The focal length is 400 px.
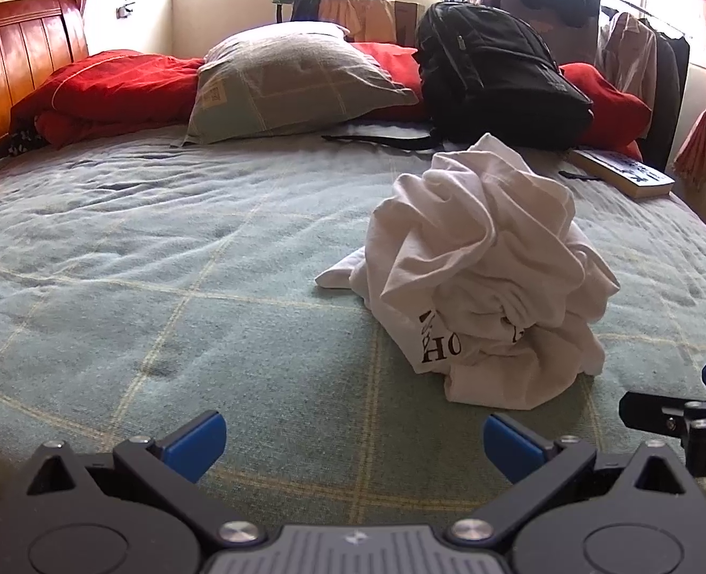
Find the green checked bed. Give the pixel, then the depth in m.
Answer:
[146, 259], 0.354 m

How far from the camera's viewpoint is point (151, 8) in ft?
5.651

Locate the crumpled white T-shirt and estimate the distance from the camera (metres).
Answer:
(482, 276), 0.235 metres

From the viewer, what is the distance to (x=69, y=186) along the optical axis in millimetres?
535

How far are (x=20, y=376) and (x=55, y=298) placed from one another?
0.095 meters

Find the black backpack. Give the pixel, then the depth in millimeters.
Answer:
[498,69], 629 millimeters

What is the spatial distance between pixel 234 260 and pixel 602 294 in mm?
311

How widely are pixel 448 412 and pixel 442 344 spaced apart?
0.043 meters

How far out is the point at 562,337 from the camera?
25.1 centimetres

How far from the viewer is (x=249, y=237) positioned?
390mm

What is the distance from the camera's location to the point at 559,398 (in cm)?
24.2

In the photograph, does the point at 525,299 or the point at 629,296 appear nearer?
the point at 525,299

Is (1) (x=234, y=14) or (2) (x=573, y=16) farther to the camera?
(1) (x=234, y=14)

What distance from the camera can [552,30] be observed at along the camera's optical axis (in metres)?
1.470

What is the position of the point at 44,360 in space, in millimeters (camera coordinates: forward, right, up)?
(242, -245, -52)

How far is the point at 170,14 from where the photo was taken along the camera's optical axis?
196.7cm

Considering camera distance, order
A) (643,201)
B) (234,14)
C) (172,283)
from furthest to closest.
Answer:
(234,14), (643,201), (172,283)

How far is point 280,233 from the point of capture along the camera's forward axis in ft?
1.304

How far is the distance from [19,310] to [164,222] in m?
0.195

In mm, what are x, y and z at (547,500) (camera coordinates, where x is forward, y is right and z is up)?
(64, 39, -42)
